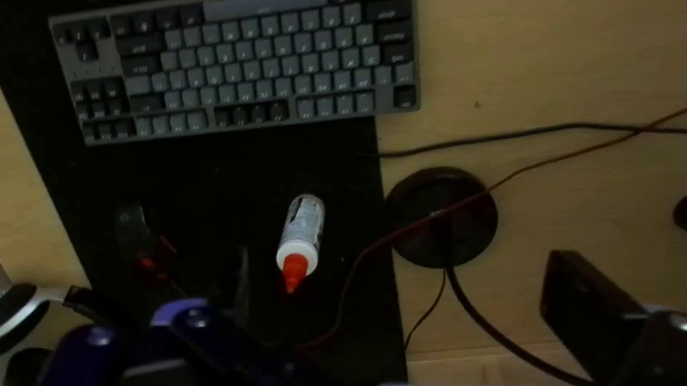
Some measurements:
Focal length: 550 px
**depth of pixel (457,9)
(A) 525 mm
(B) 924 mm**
A

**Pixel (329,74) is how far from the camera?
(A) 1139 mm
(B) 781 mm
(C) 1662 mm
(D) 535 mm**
D

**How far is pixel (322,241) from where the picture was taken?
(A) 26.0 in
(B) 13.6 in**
A

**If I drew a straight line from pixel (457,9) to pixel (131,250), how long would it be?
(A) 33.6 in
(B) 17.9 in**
B

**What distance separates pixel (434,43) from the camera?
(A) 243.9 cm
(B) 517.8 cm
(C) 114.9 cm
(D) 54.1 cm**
D

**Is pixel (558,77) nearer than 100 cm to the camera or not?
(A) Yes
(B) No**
A

